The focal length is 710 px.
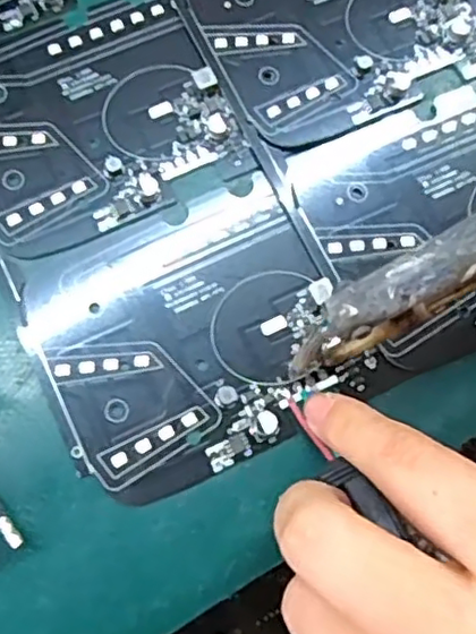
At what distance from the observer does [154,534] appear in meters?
0.20

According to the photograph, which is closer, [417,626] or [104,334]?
[417,626]

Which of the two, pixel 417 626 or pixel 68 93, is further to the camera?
pixel 68 93

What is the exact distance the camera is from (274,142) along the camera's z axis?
227mm

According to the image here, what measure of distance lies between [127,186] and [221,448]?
0.282 ft

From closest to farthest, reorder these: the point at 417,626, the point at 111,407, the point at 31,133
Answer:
the point at 417,626 → the point at 111,407 → the point at 31,133

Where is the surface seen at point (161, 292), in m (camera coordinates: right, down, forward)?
(-0.023, -0.007, 0.212)

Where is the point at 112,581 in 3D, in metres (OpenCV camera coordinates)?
(-0.034, 0.071, 0.191)

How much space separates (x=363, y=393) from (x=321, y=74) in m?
0.11

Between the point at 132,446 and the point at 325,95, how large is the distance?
0.13 meters

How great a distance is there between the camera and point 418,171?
22.8cm

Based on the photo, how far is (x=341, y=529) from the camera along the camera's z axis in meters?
0.15

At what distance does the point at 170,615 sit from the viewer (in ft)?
0.63

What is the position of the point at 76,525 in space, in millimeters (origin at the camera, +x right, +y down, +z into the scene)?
(-45, 58, 195)

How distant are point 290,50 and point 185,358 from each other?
0.363 ft

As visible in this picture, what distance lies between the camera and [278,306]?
21.5 centimetres

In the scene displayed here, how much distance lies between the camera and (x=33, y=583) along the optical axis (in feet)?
0.62

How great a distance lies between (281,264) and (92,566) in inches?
4.02

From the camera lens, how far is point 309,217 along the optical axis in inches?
8.64

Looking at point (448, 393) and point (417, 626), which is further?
point (448, 393)

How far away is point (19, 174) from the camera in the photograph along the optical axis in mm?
219

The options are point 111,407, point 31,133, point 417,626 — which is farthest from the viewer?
point 31,133

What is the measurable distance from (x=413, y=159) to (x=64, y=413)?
134 mm
